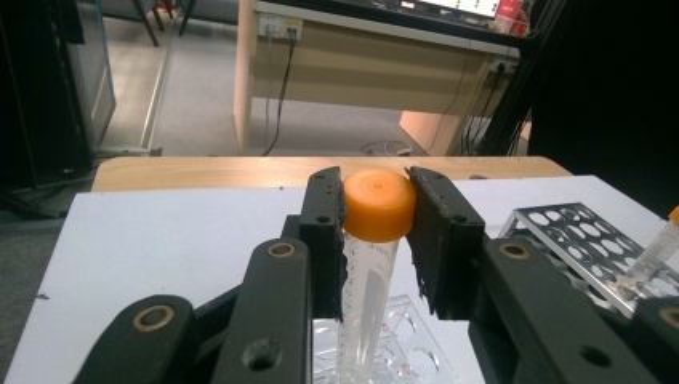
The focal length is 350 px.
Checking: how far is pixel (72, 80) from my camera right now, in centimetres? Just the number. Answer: 112.1
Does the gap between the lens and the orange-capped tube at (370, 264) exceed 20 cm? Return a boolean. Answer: false
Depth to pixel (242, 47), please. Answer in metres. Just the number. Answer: 1.689
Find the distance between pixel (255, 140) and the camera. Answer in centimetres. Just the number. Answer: 177.6
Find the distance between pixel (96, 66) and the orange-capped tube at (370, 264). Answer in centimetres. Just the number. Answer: 174.8
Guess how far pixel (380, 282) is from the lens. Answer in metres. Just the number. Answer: 0.103
